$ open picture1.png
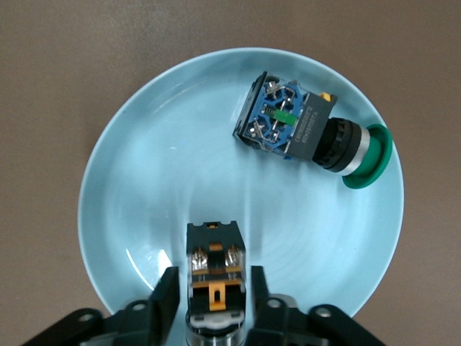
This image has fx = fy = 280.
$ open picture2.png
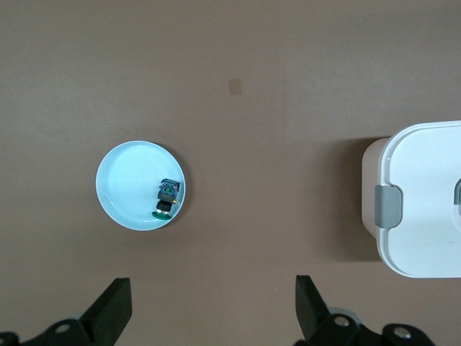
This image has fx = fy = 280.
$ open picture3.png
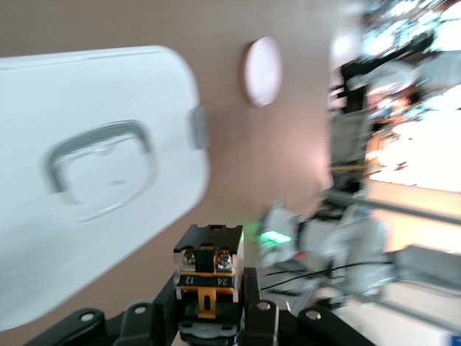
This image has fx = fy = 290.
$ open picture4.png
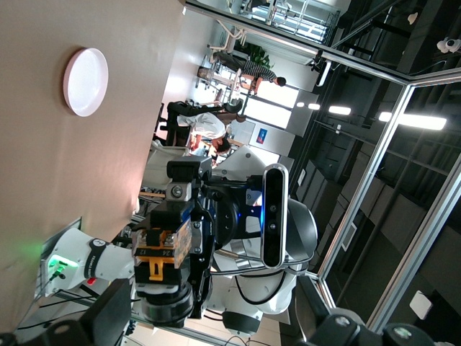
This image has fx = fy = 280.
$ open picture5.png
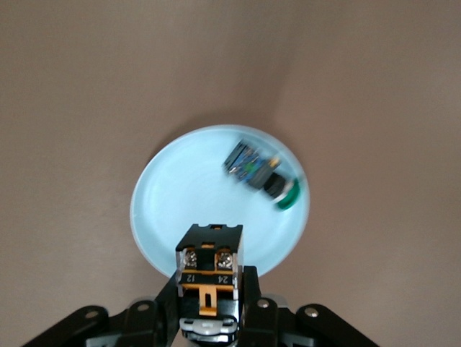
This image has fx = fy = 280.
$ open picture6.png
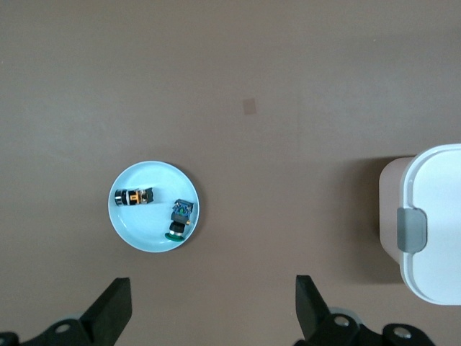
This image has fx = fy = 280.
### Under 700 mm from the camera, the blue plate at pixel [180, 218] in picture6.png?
yes

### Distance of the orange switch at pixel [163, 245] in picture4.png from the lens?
179 mm

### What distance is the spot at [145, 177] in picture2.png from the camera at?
580 mm

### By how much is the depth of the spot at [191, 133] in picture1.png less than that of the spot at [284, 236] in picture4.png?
126 mm

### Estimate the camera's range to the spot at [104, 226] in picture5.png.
297 mm

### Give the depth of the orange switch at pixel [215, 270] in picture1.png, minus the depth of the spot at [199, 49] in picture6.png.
-403 mm

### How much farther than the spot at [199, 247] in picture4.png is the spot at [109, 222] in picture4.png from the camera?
1082 mm

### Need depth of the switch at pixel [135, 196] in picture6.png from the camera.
541 mm

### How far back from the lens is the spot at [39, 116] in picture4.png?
649 mm

